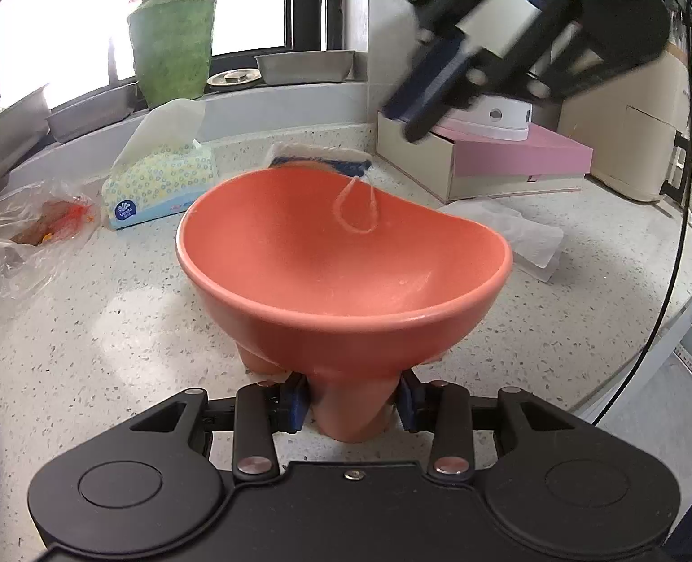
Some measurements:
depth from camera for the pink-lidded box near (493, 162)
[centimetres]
31.8 cm
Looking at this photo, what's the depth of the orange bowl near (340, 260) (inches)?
8.1 in
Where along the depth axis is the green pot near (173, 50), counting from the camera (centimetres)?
30.9 cm
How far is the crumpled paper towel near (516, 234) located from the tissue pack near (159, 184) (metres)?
0.373 m
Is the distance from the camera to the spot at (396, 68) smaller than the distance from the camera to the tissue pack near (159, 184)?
no
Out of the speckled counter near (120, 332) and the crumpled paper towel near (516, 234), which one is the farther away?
the crumpled paper towel
